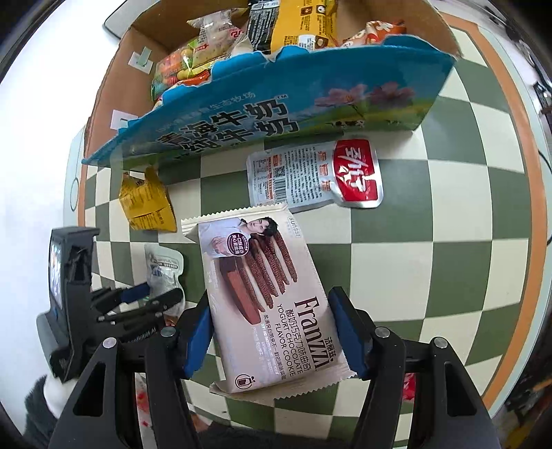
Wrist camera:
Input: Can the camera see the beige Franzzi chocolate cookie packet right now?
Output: Yes.
